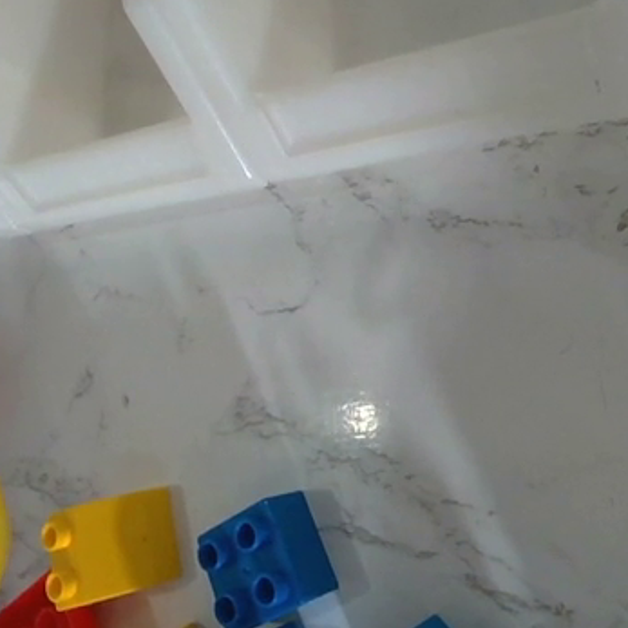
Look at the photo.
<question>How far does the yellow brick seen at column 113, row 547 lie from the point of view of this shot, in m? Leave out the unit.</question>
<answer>0.241</answer>
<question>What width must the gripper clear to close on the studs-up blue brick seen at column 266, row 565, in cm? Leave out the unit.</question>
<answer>3.6</answer>
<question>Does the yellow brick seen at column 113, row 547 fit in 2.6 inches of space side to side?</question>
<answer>yes</answer>
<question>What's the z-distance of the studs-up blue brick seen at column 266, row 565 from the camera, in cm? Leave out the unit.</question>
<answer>21.1</answer>
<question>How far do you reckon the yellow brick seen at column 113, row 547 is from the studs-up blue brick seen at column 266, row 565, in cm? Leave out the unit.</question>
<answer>6.4</answer>
